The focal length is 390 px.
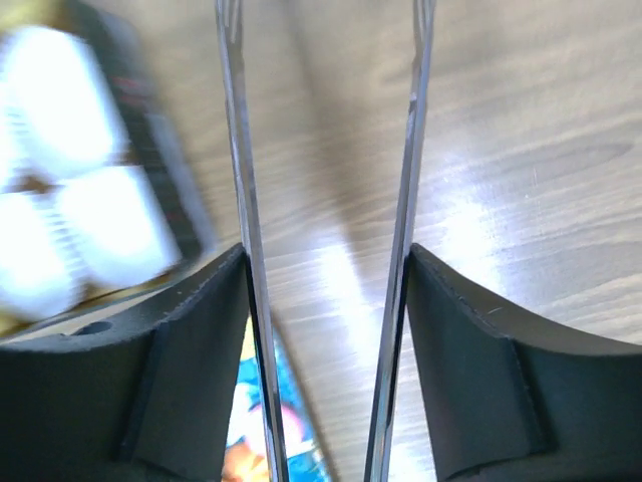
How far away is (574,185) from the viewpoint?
9.36 inches

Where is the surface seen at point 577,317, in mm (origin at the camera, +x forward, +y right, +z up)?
(249, 161, -48)

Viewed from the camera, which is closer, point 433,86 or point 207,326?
point 207,326

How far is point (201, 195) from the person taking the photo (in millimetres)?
263

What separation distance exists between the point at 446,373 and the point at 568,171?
0.198 metres

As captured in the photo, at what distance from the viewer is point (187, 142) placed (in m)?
0.259

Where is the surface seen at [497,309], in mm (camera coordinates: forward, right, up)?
(88, 39, -15)

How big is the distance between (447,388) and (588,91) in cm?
22.1

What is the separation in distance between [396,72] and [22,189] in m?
0.249

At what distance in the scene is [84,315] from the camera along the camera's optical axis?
0.892ft

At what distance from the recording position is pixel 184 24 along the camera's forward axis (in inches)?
9.80

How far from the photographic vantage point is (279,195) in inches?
10.14

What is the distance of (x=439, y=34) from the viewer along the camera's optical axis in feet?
0.765

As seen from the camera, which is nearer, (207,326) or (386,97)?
(207,326)

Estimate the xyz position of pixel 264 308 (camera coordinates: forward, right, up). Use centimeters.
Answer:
(27.0, -4.2, -4.5)

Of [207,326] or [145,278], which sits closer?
[207,326]

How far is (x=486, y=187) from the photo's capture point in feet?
0.797

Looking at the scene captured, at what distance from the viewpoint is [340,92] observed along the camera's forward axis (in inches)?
9.60

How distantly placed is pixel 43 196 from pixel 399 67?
0.239 m

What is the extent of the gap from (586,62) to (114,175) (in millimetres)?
291

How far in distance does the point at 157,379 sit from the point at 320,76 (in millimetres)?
217
